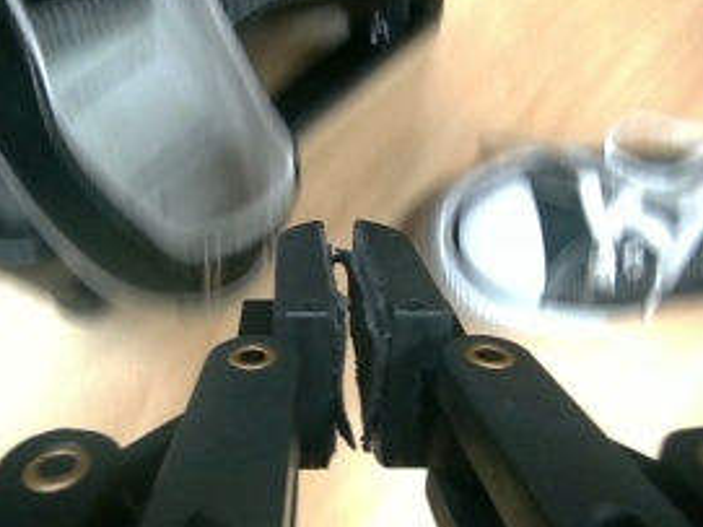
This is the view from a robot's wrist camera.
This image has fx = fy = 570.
<question>How far does the surface at (457,177) sit from the surface at (385,185)?</question>
<answer>4.0 centimetres</answer>
<question>Is the surface at (385,185) less than 20 centimetres out from the lens? (Y/N)</question>
<answer>N</answer>
<question>Depth to the surface at (473,131), please.</question>
<answer>32.5 centimetres</answer>
<question>How far is the surface at (496,180) from where the picture was taken?</question>
<answer>27.4 centimetres</answer>
<question>which of the surface at (470,3) and the surface at (514,497) does the camera see from farther away</question>
<answer>the surface at (470,3)</answer>
<question>Now find how far the surface at (496,180) is from the surface at (470,3).</question>
<answer>13.4 centimetres</answer>
<question>Camera-to-surface at (457,177) range?</question>
<answer>31.7 centimetres</answer>
<question>What is the depth value of the surface at (483,22)?</question>
<answer>34.2 centimetres</answer>
